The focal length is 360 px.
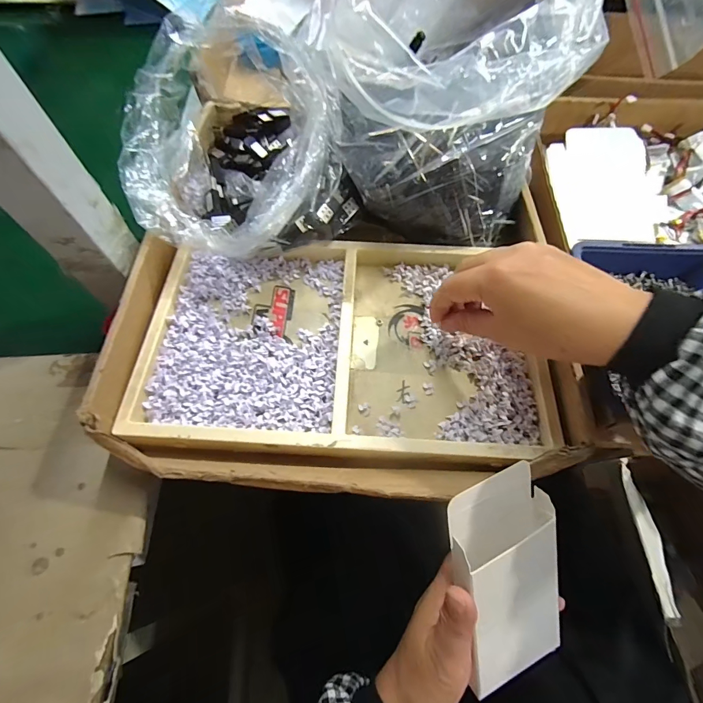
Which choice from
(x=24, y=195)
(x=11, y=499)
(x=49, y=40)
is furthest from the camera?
(x=49, y=40)

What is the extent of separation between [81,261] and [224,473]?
196mm

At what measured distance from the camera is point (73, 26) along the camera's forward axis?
65.8 cm

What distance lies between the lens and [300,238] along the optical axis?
13.32 inches

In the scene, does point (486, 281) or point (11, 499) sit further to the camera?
point (11, 499)

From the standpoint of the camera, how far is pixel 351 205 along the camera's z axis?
0.35 metres

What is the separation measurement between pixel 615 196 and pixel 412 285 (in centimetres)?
24.1

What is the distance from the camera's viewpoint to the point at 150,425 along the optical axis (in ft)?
0.87

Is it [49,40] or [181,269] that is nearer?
[181,269]

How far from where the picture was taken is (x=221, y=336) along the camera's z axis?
1.037 ft

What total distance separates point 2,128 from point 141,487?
23.8cm

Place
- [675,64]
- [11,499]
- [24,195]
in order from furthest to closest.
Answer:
[675,64]
[11,499]
[24,195]

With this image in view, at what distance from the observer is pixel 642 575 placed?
1.870ft

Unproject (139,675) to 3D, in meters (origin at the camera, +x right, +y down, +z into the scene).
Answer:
(-0.362, 0.554, 0.624)

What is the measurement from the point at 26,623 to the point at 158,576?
1.858ft

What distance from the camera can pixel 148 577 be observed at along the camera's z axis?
2.295ft

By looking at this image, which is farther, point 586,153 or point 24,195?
point 586,153

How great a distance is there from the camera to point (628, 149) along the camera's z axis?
15.40 inches

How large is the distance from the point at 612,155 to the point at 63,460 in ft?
1.95

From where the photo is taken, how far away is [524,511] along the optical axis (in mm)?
230

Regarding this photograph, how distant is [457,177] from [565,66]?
0.09 meters

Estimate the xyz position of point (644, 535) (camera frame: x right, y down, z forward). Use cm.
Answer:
(47.9, 30.0, 59.6)

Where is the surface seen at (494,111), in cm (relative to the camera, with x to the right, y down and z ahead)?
(9.8, -16.5, 25.1)
